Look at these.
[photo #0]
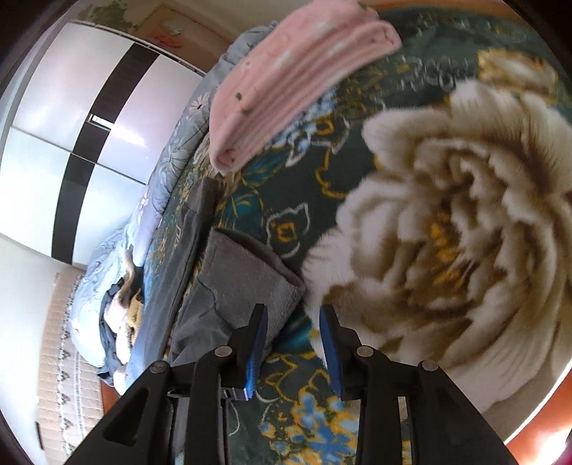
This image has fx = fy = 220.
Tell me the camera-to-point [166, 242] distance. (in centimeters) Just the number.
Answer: 49
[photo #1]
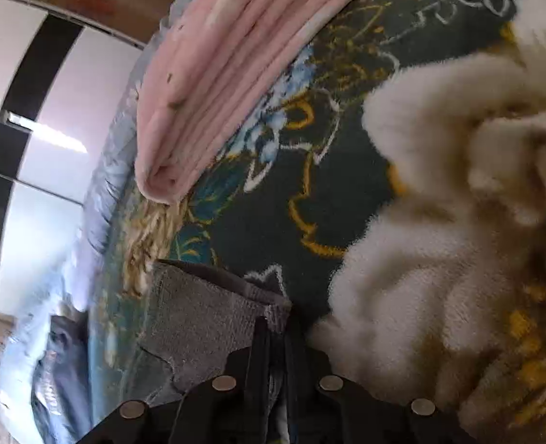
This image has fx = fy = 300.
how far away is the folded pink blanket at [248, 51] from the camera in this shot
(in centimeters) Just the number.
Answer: 18
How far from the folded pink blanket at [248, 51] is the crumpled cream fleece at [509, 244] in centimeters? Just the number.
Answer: 19
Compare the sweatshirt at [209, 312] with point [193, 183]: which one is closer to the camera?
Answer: sweatshirt at [209, 312]
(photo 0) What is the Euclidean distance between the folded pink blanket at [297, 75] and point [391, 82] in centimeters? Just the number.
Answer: 10
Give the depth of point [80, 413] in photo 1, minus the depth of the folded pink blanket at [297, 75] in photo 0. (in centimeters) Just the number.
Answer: 23
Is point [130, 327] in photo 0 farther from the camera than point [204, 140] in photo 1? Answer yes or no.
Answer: Yes
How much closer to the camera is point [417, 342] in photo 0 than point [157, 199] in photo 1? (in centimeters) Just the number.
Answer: 16
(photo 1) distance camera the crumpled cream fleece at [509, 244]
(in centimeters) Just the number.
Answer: 6
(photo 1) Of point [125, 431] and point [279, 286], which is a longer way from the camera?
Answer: point [279, 286]
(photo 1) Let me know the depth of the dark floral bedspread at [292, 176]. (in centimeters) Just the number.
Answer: 15
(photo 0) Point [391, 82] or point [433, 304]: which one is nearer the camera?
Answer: point [433, 304]
